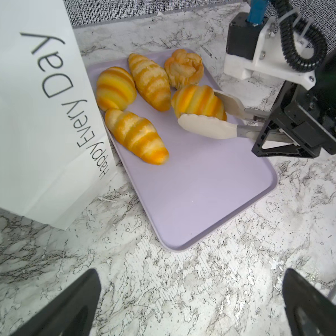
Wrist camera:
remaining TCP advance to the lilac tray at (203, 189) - 23.3 centimeters
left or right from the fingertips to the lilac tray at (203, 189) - right
